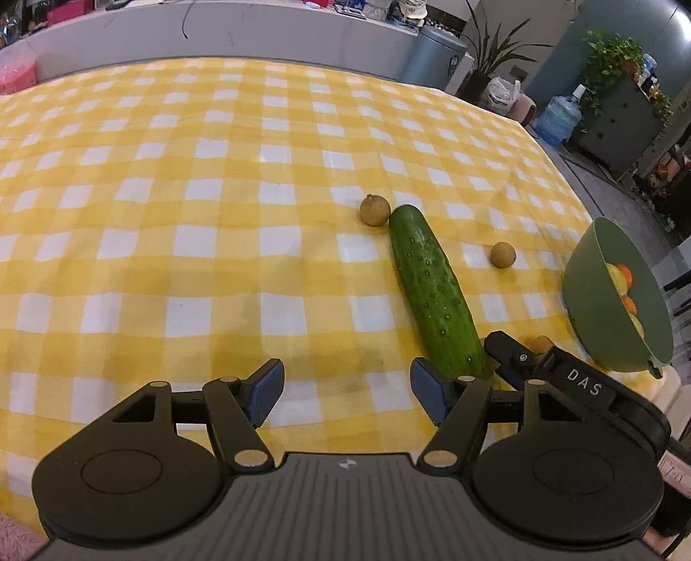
Between the point at (566,102) and the point at (429,229), which is at greater depth?
point at (566,102)
The point at (321,169) and the point at (592,216): which one is nearer to the camera?
point at (321,169)
The point at (584,147) or the point at (306,123): which one is nearer the camera?
point at (306,123)
The point at (510,261) — depth (cm)? Leave out the unit.
28.5
Q: distance between the point at (566,102) and the point at (584,147) (cm)? Leave out the unit.
62.6
